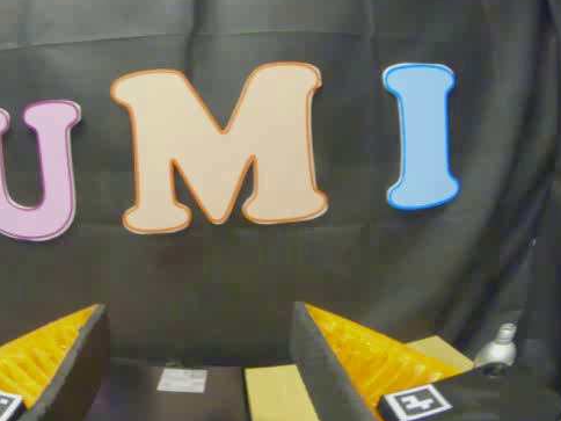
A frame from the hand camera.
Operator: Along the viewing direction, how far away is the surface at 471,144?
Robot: 66.8cm
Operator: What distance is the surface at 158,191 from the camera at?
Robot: 60.7cm
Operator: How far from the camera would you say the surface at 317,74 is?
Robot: 60.4cm
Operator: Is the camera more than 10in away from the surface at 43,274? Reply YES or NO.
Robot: YES
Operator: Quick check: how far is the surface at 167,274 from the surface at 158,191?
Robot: 16.8cm
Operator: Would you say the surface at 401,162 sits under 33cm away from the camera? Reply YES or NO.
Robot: NO
